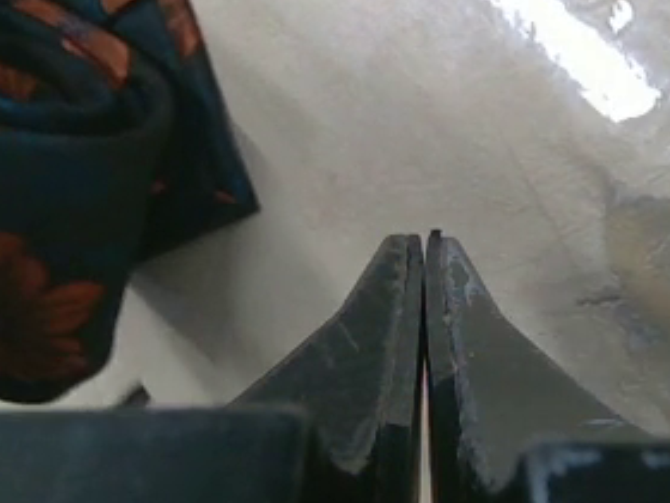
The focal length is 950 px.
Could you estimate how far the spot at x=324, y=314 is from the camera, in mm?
Roughly 215 millimetres.

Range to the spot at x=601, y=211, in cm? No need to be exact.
Roughly 17 centimetres.

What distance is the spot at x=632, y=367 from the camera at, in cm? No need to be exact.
Roughly 17 centimetres.

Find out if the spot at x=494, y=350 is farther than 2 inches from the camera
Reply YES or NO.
YES.

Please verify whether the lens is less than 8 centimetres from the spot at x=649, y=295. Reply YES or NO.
NO.

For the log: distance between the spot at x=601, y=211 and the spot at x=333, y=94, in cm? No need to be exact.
Roughly 6 centimetres.

